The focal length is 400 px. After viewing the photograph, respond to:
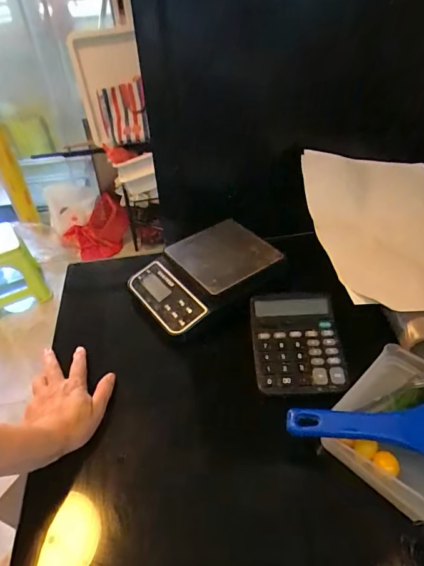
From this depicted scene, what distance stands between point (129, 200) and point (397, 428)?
1614 mm

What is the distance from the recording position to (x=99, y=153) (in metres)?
1.84

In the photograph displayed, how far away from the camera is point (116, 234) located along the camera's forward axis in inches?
80.46

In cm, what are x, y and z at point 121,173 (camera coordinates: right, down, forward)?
(-38.4, -46.6, 171.6)

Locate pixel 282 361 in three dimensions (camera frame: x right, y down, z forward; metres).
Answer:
(0.092, 0.102, 0.524)

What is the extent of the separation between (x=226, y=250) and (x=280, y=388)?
24.3cm

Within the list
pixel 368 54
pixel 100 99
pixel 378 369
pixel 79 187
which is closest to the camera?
pixel 368 54

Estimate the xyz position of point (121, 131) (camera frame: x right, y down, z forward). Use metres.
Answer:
(-0.393, -0.652, 1.743)

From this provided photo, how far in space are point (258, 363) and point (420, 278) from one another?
26.9cm

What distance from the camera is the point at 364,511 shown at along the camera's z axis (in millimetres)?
631

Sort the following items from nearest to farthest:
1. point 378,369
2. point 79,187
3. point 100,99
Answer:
point 378,369 → point 100,99 → point 79,187

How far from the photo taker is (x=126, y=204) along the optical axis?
1.87 meters

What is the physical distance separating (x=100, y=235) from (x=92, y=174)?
312 millimetres

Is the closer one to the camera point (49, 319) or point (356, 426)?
point (356, 426)

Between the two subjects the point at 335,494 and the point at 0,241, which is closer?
the point at 335,494

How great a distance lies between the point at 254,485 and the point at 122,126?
154.2 cm

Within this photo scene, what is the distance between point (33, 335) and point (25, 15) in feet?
4.98

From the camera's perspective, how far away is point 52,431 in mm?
437

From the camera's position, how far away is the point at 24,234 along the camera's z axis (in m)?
1.92

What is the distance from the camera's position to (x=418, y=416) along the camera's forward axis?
1.350 ft

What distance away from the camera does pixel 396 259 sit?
60.9 centimetres

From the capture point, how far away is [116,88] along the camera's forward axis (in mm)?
1722

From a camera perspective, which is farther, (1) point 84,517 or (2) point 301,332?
(1) point 84,517
